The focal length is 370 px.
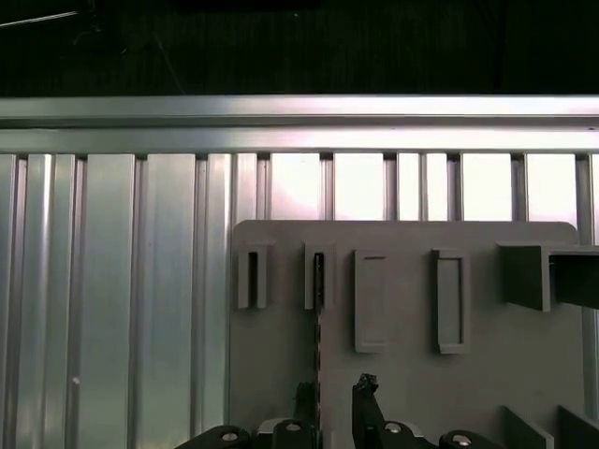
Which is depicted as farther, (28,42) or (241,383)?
(28,42)

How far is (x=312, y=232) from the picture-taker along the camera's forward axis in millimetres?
222

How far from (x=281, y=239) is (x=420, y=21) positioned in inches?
41.17

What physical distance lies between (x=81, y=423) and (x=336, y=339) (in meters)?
0.17

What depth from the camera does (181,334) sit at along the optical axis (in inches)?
8.94

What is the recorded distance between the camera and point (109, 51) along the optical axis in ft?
3.33

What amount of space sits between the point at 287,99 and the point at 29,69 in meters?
1.14

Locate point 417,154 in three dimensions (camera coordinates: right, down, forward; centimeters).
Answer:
(7.4, -4.6, 23.0)

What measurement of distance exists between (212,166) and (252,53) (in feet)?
2.96

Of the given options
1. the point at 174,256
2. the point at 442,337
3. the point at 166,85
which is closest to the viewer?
the point at 442,337

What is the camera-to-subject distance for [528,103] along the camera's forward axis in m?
0.23

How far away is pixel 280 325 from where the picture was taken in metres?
0.22

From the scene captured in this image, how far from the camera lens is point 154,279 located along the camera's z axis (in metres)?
0.23

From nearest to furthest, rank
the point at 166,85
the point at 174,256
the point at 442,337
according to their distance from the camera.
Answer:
the point at 442,337
the point at 174,256
the point at 166,85

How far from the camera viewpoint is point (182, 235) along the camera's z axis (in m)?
0.23

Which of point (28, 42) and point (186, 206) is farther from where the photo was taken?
point (28, 42)

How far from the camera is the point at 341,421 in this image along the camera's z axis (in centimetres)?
21.9

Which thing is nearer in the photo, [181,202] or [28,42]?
[181,202]

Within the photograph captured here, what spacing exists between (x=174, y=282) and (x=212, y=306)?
2.8 centimetres

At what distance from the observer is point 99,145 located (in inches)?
9.15

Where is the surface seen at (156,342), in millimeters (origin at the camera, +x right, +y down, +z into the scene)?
(-87, 70, 227)

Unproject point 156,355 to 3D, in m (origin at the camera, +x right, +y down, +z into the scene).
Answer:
(-0.087, 0.078, 0.227)

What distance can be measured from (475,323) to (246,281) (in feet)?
0.45
